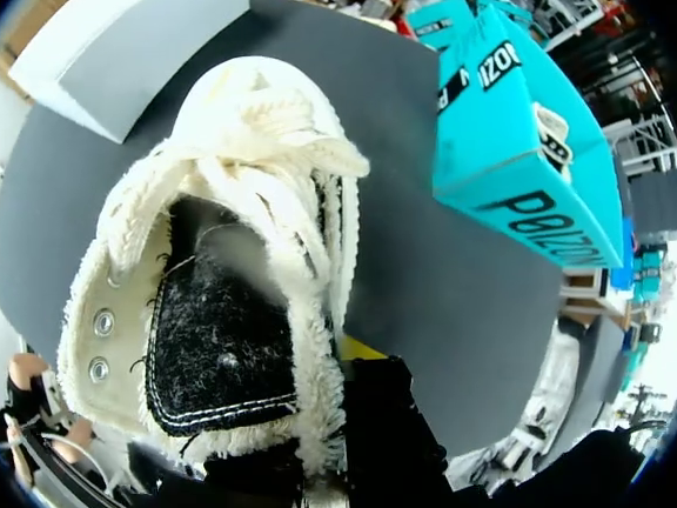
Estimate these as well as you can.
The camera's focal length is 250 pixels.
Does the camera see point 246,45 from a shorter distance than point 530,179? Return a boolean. false
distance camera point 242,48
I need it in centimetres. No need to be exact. 23 cm from the camera.
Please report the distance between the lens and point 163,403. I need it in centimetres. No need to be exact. 5 cm.
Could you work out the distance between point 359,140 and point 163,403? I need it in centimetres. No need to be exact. Close to 28 cm.
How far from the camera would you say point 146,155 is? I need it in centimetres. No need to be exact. I'd say 20 cm.
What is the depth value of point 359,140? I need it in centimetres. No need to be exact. It's roughly 26 cm from the lens.
